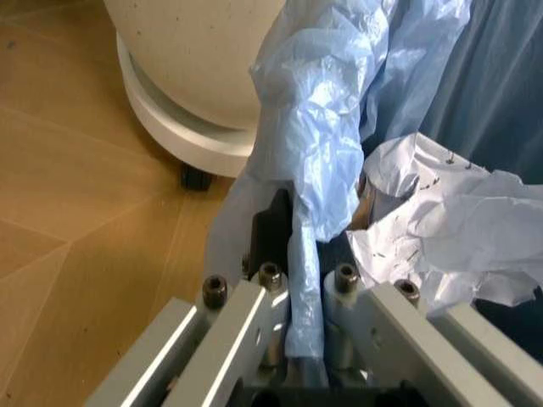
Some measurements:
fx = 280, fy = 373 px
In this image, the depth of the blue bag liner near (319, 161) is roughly 10.8 centimetres.
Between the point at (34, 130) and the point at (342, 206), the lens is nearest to the point at (342, 206).
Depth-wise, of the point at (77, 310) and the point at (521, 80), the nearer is the point at (521, 80).
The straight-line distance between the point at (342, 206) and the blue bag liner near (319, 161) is 1.8 centimetres.
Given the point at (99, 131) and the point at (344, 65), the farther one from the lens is the point at (99, 131).
